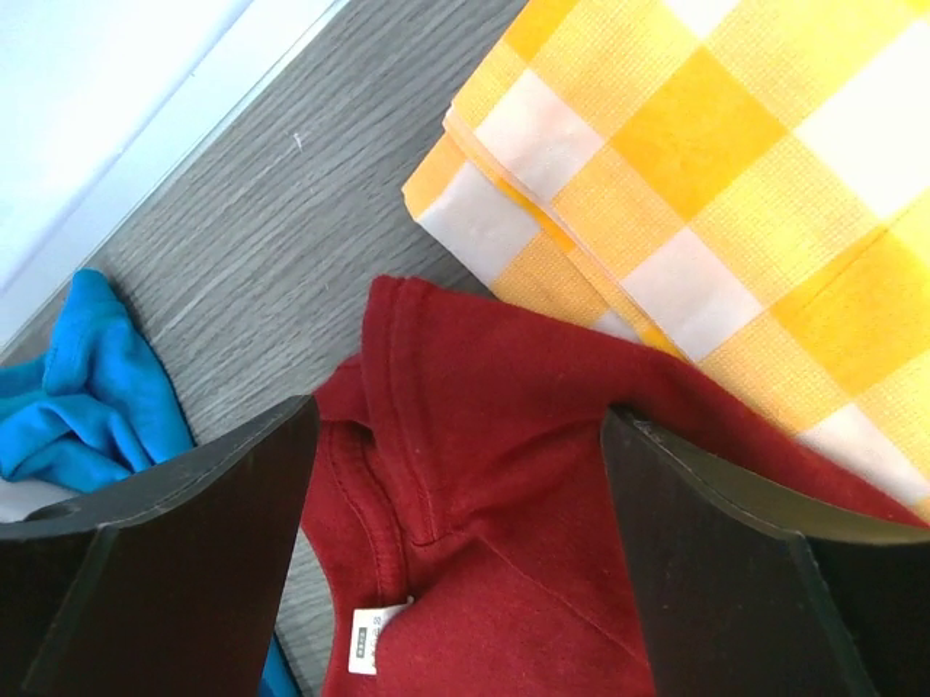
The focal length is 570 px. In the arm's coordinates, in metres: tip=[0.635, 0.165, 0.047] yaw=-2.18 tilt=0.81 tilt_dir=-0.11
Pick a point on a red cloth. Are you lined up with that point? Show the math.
Red cloth: pixel (459, 494)
Going straight down, the gripper lands at: (457, 415)
Error right in the picture ≈ -0.001 m
Error up in the picture ≈ -0.024 m
Picture right, in the arm's axes = (cos(yaw), sin(yaw)) = (cos(-2.18), sin(-2.18)) = (-0.572, -0.820)
Picture up, in the arm's axes = (-sin(yaw), cos(yaw)) = (0.820, -0.572)
Move = error right · picture right + error up · picture up = -0.001 · (-0.572, -0.820) + (-0.024) · (0.820, -0.572) = (-0.019, 0.015) m
Goal = tip + move = (0.635, 0.165) + (-0.019, 0.015) = (0.616, 0.180) m
Length of the move = √((-0.019)² + 0.015²) = 0.024 m
Lined up (within 0.02 m)? 0.024 ≥ 0.02, so no
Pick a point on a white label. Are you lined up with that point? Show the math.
White label: pixel (369, 623)
Going straight down, the gripper lands at: (457, 415)
Error right in the picture ≈ -0.034 m
Error up in the picture ≈ -0.077 m
Picture right, in the arm's axes = (cos(yaw), sin(yaw)) = (cos(-2.18), sin(-2.18)) = (-0.572, -0.820)
Picture up, in the arm's axes = (-sin(yaw), cos(yaw)) = (0.820, -0.572)
Move = error right · picture right + error up · picture up = -0.034 · (-0.572, -0.820) + (-0.077) · (0.820, -0.572) = (-0.044, 0.072) m
Goal = tip + move = (0.635, 0.165) + (-0.044, 0.072) = (0.591, 0.237) m
Length of the move = √((-0.044)² + 0.072²) = 0.084 m
Lined up (within 0.02 m)? 0.084 ≥ 0.02, so no
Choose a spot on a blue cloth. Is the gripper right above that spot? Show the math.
Blue cloth: pixel (92, 414)
Going straight down, the gripper lands at: (457, 415)
Error right in the picture ≈ -0.145 m
Error up in the picture ≈ -0.018 m
Picture right, in the arm's axes = (cos(yaw), sin(yaw)) = (cos(-2.18), sin(-2.18)) = (-0.572, -0.820)
Picture up, in the arm's axes = (-sin(yaw), cos(yaw)) = (0.820, -0.572)
Move = error right · picture right + error up · picture up = -0.145 · (-0.572, -0.820) + (-0.018) · (0.820, -0.572) = (0.068, 0.129) m
Goal = tip + move = (0.635, 0.165) + (0.068, 0.129) = (0.703, 0.294) m
Length of the move = √(0.068² + 0.129²) = 0.146 m
Lined up (within 0.02 m)? 0.146 ≥ 0.02, so no
